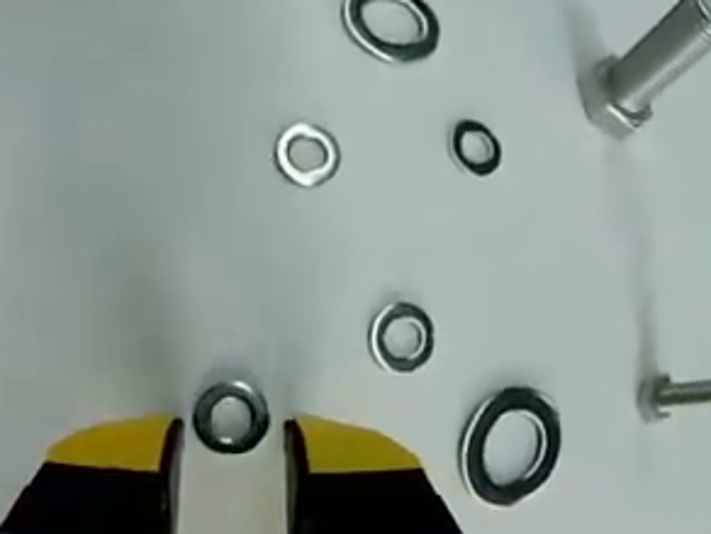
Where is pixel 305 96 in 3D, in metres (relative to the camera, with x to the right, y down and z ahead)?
(-0.014, -0.051, 0.151)

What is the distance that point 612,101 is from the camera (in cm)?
17.1

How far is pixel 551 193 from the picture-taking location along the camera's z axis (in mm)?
167

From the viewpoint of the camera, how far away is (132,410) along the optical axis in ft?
0.39

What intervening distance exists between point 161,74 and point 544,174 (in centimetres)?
12.9

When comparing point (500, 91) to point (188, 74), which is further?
point (500, 91)

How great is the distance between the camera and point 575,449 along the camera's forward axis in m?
0.15

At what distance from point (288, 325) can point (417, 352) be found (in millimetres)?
37

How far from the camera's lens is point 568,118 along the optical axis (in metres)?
0.18

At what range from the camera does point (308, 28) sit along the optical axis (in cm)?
15.7

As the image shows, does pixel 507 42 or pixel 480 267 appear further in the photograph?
pixel 507 42

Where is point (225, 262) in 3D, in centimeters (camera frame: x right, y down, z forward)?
(-3.4, -0.1, 13.4)

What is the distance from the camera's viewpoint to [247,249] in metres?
0.14

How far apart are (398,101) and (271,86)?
0.04 metres

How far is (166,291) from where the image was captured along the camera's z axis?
0.422 feet

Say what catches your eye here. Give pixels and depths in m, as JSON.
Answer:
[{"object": "small washer", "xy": [230, 413], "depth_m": 0.127}]

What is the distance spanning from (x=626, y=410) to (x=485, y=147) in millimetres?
104

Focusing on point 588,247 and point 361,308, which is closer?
point 361,308
